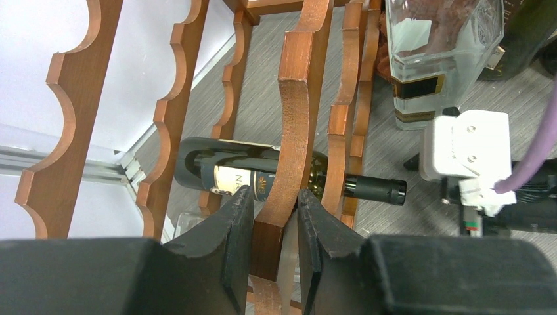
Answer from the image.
depth at the spot at pixel (432,144) (mm):
181
closer to viewer the spot at pixel (387,164) vs the spot at pixel (525,26):
spot at pixel (525,26)
measured depth of the spot at pixel (79,31) (mm):
370
the spot at pixel (330,93) z-depth (mm):
408
the spot at pixel (240,147) range from camera (mm):
333
lens-to-spot at pixel (260,221) distance (mm):
133
